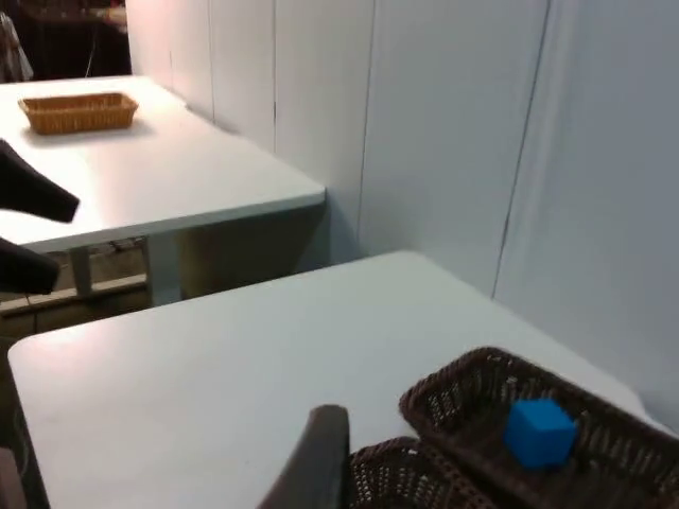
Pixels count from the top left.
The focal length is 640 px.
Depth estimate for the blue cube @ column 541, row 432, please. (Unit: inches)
~26.3 inches.
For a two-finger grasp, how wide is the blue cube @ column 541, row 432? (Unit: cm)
~7.4 centimetres.
